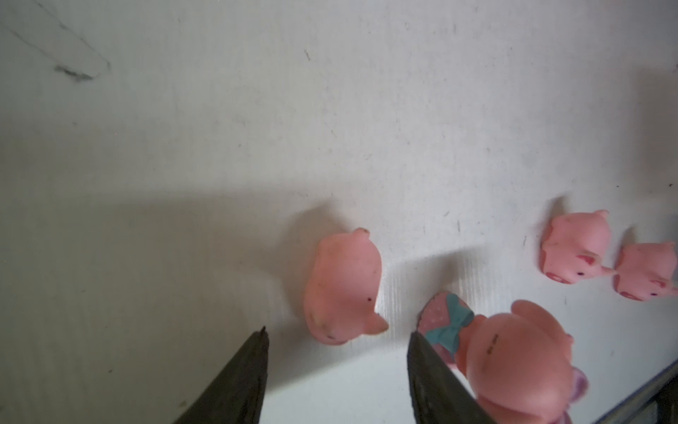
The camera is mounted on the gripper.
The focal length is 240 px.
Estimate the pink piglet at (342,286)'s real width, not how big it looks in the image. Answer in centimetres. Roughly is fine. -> roughly 3 centimetres
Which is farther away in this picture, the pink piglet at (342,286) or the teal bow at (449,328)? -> the teal bow
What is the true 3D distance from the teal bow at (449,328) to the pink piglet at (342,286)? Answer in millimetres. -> roughly 70 millimetres
